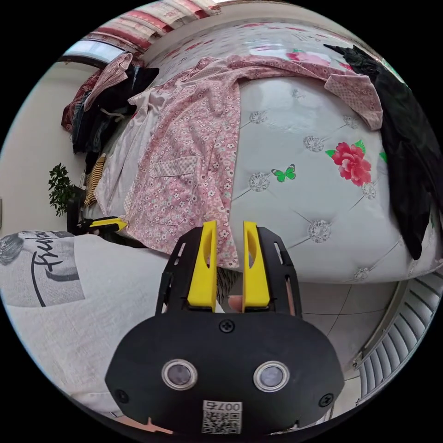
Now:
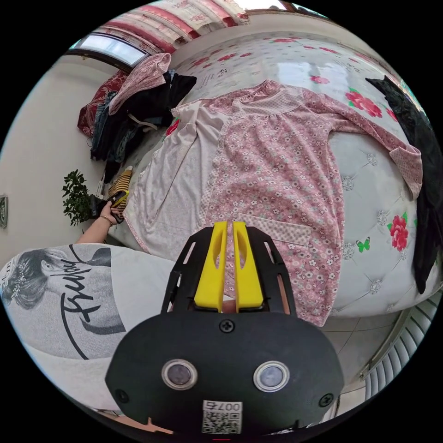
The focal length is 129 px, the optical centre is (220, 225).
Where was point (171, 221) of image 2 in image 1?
[122, 189]
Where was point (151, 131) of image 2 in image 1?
[121, 120]
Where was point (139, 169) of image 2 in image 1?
[110, 154]
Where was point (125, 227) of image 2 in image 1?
[98, 207]
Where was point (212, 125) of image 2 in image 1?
[157, 105]
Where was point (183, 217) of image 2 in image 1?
[129, 183]
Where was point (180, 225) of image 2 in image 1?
[127, 190]
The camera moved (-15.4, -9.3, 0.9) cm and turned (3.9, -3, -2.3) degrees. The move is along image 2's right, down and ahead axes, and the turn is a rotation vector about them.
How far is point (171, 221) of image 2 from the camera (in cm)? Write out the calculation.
Match in image 1: (122, 189)
Lens distortion: too large to triangulate
Estimated depth ≈ 35.7 cm
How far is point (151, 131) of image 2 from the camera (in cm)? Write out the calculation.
Match in image 1: (121, 120)
Lens distortion: too large to triangulate
Estimated depth ≈ 52.9 cm
